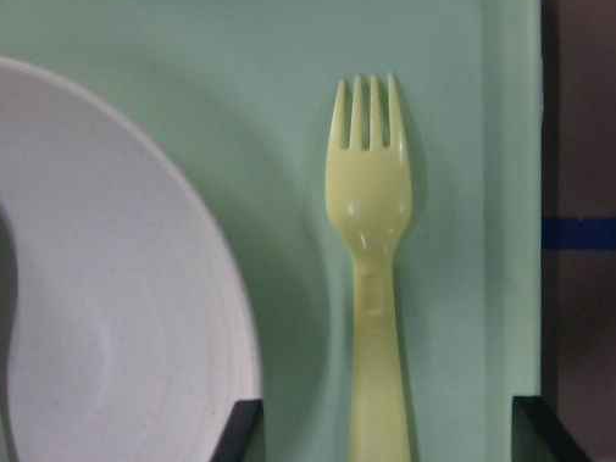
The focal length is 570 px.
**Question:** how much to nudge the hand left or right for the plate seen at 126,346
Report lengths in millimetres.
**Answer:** That's 87 millimetres to the left.

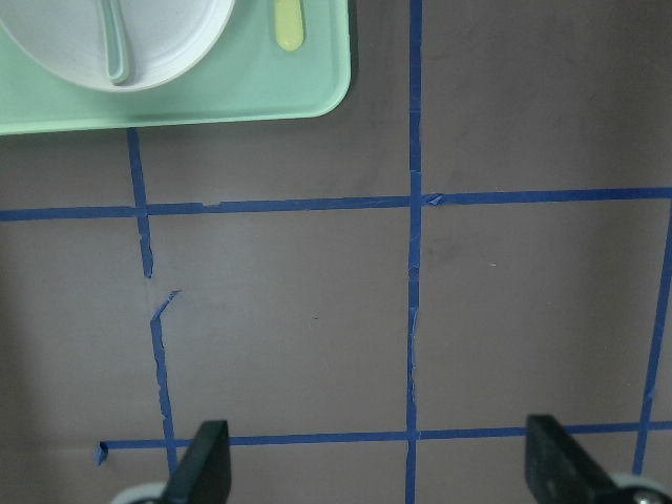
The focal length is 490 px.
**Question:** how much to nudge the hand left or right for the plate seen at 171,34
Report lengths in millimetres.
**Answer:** That's 149 millimetres to the left.

